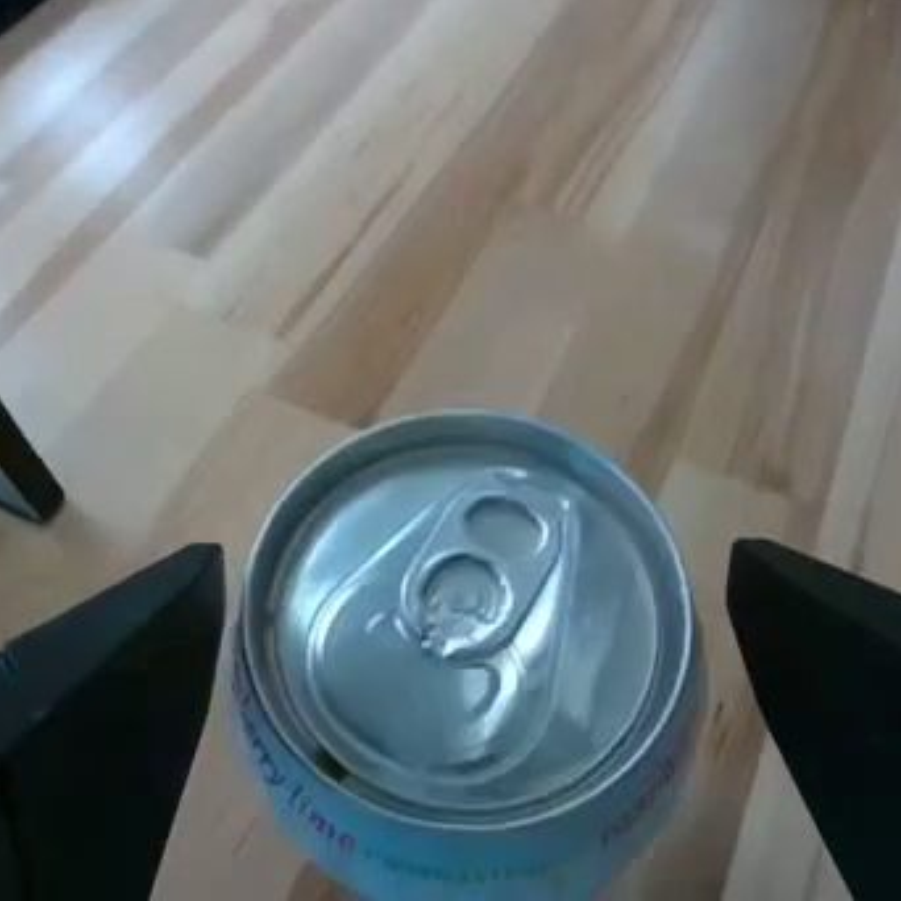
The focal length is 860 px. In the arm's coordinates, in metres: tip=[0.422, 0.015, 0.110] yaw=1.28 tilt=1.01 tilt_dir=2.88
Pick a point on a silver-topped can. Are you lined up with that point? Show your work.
Silver-topped can: at (467, 662)
Spot straight below the gripper: (485, 583)
Error right in the picture: about -0.003 m
Error up in the picture: about -0.010 m
Picture right, in the arm's axes = (cos(yaw), sin(yaw)) = (cos(1.28), sin(1.28)) = (0.287, 0.958)
Picture up, in the arm's axes = (-sin(yaw), cos(yaw)) = (-0.958, 0.287)
Move = error right * picture right + error up * picture up = -0.003 * (0.287, 0.958) + (-0.010) * (-0.958, 0.287) = (0.009, -0.006) m
Target = tip + move = (0.422, 0.015) + (0.009, -0.006) = (0.431, 0.009) m
Distance to move = sqrt(0.009^2 + (-0.006)^2) = 0.011 m
Lined up (within 0.02 m)? 0.011 < 0.02, so yes
